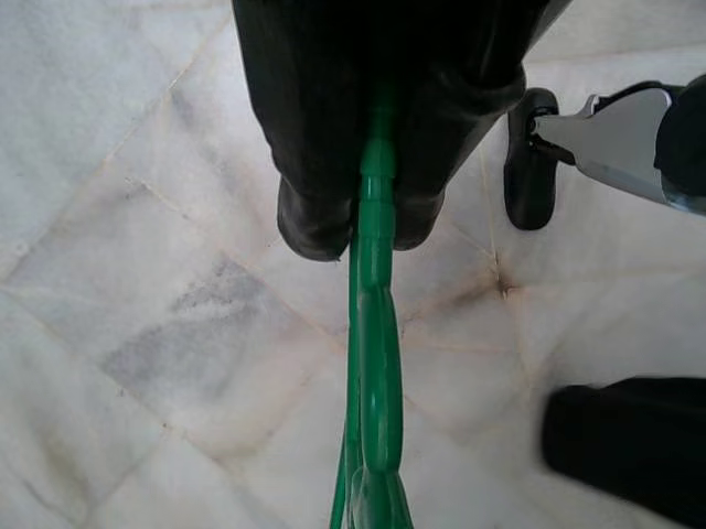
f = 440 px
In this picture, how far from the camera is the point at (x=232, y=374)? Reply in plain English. Maybe 0.622 meters.
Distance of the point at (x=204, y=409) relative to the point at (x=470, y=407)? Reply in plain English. I'd say 0.383 meters.
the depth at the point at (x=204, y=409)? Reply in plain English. The point at (x=204, y=409) sits about 0.625 meters away.
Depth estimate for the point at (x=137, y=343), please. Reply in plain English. That's 0.617 meters.
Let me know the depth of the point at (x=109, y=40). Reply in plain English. 0.599 meters.
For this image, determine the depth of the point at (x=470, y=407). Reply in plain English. 0.633 meters or so.
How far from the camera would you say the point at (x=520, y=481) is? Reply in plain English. 0.643 meters from the camera.
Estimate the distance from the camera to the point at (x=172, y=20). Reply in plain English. Estimated at 0.587 meters.
